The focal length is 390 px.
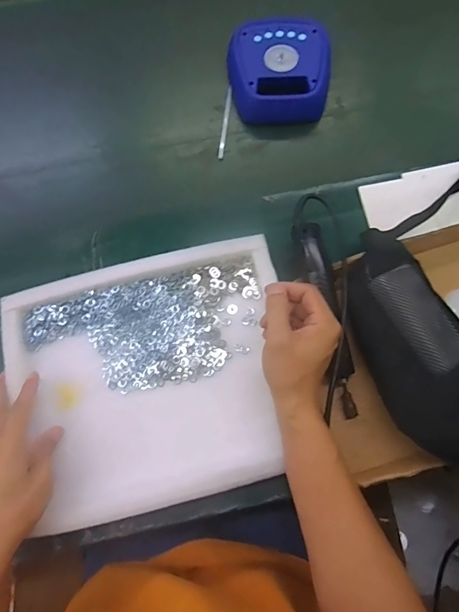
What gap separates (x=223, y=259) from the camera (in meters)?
0.523

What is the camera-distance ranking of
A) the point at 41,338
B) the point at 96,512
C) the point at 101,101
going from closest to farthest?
the point at 96,512 < the point at 41,338 < the point at 101,101

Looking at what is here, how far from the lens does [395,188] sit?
0.577 m

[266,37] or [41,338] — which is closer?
[41,338]

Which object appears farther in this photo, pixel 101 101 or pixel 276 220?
pixel 101 101

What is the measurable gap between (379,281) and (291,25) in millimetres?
446

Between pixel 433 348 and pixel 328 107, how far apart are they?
1.340 feet

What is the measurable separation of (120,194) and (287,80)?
30.9 centimetres

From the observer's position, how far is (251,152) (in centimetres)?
61.0

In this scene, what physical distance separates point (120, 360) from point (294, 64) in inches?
20.31

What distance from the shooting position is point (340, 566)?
372mm

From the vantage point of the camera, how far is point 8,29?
2.449 ft

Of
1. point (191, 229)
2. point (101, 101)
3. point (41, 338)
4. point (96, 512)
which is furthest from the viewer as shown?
point (101, 101)

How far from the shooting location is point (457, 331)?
1.574 feet

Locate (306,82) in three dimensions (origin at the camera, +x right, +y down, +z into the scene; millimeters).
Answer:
(116, -339, 588)

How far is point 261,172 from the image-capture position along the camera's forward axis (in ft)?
1.973

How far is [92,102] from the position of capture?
870mm

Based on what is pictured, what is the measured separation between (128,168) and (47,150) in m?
0.472

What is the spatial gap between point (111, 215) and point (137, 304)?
0.532 ft

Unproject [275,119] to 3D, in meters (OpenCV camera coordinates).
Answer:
(0.072, -0.291, 0.605)

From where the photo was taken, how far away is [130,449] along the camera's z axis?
0.468 meters

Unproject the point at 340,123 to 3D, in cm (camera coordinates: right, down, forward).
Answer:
(17.7, -29.3, 62.3)

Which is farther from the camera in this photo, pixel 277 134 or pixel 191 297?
pixel 277 134
